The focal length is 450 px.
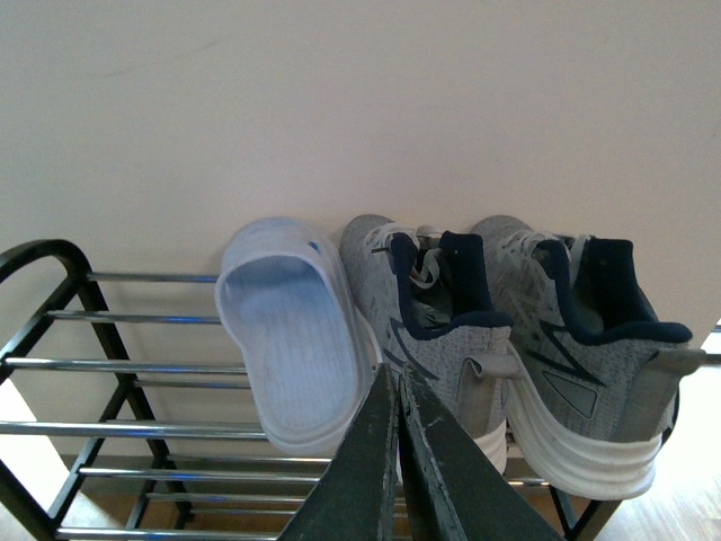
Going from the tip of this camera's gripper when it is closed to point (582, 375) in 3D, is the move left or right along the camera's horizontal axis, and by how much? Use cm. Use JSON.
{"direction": "right", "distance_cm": 11.0}

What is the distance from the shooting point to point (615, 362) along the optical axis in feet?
0.717

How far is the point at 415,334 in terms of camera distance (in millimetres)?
237

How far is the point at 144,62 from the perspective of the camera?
361 mm

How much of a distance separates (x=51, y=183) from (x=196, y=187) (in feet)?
0.446

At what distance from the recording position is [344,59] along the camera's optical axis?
1.188ft

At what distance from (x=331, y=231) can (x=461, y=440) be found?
387 mm

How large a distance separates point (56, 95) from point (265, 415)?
12.69 inches

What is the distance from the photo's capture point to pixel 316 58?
361mm

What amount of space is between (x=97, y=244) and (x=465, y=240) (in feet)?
1.238

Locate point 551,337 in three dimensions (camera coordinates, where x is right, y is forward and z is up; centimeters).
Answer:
(11.1, 26.1, -3.6)

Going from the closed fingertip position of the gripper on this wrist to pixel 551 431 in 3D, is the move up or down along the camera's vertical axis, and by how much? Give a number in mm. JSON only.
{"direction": "down", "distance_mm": 66}

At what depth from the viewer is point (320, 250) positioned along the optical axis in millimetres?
375

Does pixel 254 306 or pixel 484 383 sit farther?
pixel 254 306

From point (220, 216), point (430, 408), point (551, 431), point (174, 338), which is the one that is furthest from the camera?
point (174, 338)

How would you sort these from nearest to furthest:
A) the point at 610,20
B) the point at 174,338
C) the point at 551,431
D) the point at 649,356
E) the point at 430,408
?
the point at 430,408 < the point at 649,356 < the point at 551,431 < the point at 610,20 < the point at 174,338

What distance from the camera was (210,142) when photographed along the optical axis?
1.307 feet

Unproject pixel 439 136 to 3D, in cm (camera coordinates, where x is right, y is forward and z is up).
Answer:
(7.0, 39.9, 12.4)

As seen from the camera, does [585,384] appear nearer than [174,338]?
Yes

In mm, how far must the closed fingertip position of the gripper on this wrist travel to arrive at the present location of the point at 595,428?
186

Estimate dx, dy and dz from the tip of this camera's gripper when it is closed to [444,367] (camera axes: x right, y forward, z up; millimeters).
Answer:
(33, 119, -22)

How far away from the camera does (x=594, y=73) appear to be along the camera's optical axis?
37.1 centimetres

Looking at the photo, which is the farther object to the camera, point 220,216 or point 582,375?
point 220,216

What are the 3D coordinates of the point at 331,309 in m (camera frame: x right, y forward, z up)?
(-0.022, 0.342, -0.025)

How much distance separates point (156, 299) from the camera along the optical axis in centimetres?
49.3

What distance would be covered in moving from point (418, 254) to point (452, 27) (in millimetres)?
186
